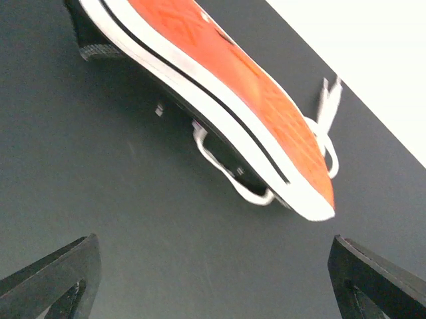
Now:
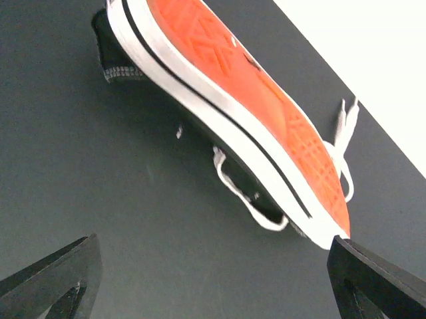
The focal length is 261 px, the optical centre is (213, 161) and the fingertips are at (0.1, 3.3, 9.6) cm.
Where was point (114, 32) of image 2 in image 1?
[85, 8]
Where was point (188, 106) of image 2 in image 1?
[160, 77]
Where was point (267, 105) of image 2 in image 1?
[242, 76]
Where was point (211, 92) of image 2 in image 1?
[180, 60]
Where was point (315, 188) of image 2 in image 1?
[292, 155]
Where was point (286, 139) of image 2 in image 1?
[262, 109]
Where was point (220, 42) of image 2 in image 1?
[189, 16]
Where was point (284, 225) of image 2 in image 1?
[269, 199]
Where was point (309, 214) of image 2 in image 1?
[288, 180]
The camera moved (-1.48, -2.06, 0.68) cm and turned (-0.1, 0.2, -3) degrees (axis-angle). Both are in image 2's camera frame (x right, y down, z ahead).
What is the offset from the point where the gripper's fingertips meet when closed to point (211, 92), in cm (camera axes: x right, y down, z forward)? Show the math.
Match in image 1: (180, 60)
Lens distortion: small
Corrected for the turn = (180, 60) rotated by (0.1, -0.2, 3) degrees = (184, 58)
Parallax in y = 58 − 92 = -34 px
Pixels from centre = 58 − 161 = -103 px
Depth = (focal length × move down − pixels from centre × move ahead) / parallax = (261 × (-2.06) − (-103) × 0.68) / (-34) = (-537.66 − (-70.04)) / (-34) = -467.62 / (-34) = 13.8 cm
Right of the camera = (x − centre x) × depth / focal length = (211 − 213) × 13.8 / 261 = -0.1 cm
Down from the camera = (y − centre y) × depth / focal length = (92 − 161) × 13.8 / 261 = -3.6 cm
From the fingertips = (right, down, depth) − fingertips = (-0.1, -3.6, 13.8) − (0.1, 3.3, 9.6) = (-0.2, -6.9, 4.2) cm
Would the fingertips close on that exact spot? no
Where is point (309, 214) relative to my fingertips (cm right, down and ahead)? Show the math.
Match in image 1: (288, 180)
Lens distortion: small
Corrected for the turn = (288, 180) rotated by (0.1, -0.2, 3) degrees = (286, 183)
Parallax in y = 183 − 214 = -31 px
Pixels from centre = 183 − 161 = 22 px
Depth = (focal length × move down − pixels from centre × move ahead) / parallax = (261 × (-2.06) − 22 × 0.68) / (-31) = (-537.66 − 14.96) / (-31) = -552.62 / (-31) = 17.8 cm
Right of the camera = (x − centre x) × depth / focal length = (309 − 213) × 17.8 / 261 = 6.5 cm
Down from the camera = (y − centre y) × depth / focal length = (214 − 161) × 17.8 / 261 = 3.6 cm
From the fingertips = (right, down, depth) − fingertips = (6.5, 3.6, 17.8) − (0.1, 3.3, 9.6) = (6.4, 0.3, 8.2) cm
Would the fingertips close on that exact spot? no
